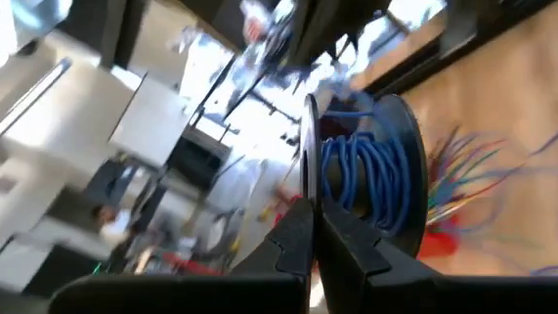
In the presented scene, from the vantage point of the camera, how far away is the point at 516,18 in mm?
454

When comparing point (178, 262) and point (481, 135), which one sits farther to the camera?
point (178, 262)

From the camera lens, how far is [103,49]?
12.435ft

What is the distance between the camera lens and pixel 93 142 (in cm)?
382.8

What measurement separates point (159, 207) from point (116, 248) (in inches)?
22.51

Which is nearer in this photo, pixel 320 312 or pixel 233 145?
pixel 320 312

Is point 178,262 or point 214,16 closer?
point 178,262

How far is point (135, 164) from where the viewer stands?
319.6 centimetres

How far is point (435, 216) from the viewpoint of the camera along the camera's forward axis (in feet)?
1.079

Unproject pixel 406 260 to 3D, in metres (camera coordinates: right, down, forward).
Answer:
(0.025, 0.020, 0.060)

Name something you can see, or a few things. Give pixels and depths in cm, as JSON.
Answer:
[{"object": "spool", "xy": [372, 174], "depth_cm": 12.2}]

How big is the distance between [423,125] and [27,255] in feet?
11.588

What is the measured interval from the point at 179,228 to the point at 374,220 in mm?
3557

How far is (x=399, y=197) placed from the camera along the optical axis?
0.120m

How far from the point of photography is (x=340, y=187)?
120 millimetres

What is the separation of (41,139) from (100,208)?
1307mm

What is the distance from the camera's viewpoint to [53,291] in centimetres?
281.2

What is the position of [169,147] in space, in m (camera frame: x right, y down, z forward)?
(-1.397, -0.125, 4.041)
